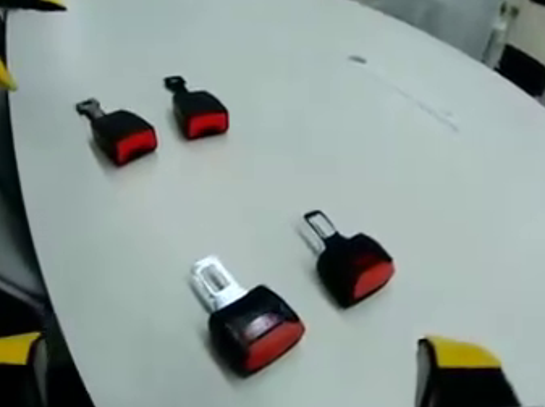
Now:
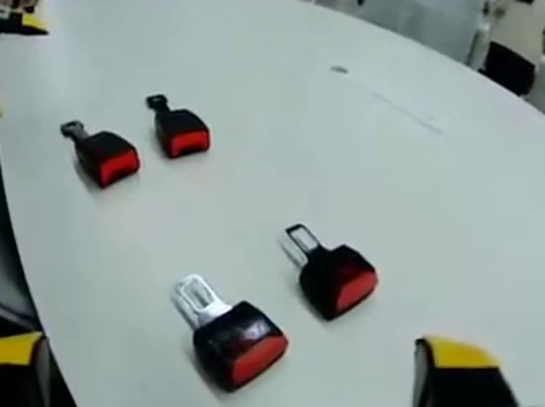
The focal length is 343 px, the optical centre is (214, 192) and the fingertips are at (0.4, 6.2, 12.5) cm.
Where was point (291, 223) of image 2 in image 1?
[309, 209]
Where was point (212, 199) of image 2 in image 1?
[229, 182]
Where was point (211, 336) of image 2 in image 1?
[227, 320]
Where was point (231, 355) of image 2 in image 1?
[247, 340]
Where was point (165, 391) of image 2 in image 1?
[179, 376]
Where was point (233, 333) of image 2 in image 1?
[250, 318]
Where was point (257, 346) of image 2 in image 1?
[274, 332]
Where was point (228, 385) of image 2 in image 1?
[243, 371]
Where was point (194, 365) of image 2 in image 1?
[209, 350]
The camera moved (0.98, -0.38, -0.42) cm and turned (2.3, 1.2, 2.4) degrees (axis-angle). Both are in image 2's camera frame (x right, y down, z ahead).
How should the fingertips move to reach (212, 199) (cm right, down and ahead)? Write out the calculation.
In image 1: (229, 182)
Lens distortion: too large to triangulate
Depth by eye: about 33.9 cm
Right of the camera = (x - centre x) * depth / focal length = (212 - 214) * 33.9 / 343 = -0.2 cm
Down from the camera = (y - centre y) * depth / focal length = (199 - 192) * 33.9 / 343 = 0.7 cm
From the fingertips = (right, down, depth) - fingertips = (-0.2, 0.7, 33.9) - (0.4, 6.2, 12.5) = (-0.6, -5.5, 21.4) cm
Between the fingers? no
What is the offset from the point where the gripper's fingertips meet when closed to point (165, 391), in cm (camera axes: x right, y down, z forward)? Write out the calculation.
In image 1: (179, 376)
Lens distortion: too large to triangulate
Depth by eye: about 19.9 cm
Right of the camera: about -3.2 cm
Down from the camera: about 13.3 cm
From the fingertips = (right, down, depth) - fingertips = (-3.2, 13.3, 19.9) - (0.4, 6.2, 12.5) = (-3.6, 7.1, 7.4) cm
Between the fingers? no
